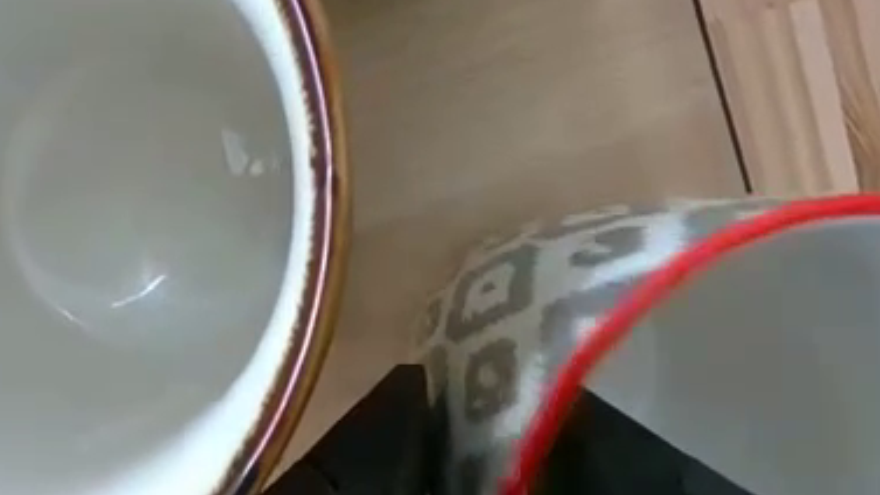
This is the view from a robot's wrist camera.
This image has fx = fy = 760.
> Along the gripper's pointing direction, how far is the fingertip plane from the cream mug at pixel (5, 159)? Round it.
About 0.07 m.
> Across and up/down, how far is the cream mug at pixel (5, 159) from where the TCP is pointing? Round it.
Left by 0.10 m, up by 0.02 m.
